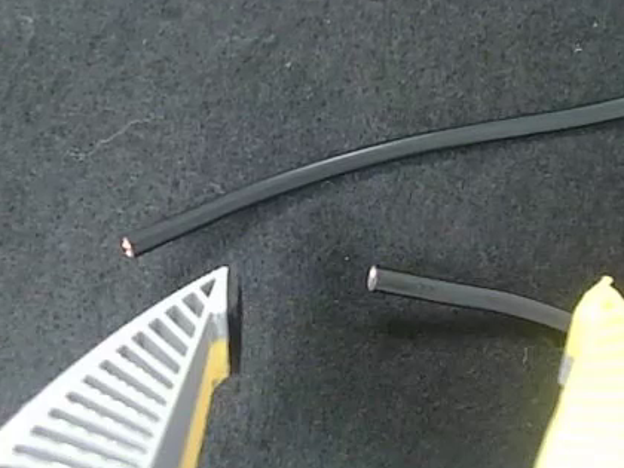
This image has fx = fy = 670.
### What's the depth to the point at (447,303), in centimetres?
16.1 cm

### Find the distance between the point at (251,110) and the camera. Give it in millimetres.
160 mm

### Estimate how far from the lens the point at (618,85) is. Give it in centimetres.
16.6 cm

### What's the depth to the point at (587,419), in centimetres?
9.8 cm

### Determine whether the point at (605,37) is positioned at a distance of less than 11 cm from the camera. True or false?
false

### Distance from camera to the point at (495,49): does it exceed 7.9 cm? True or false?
true

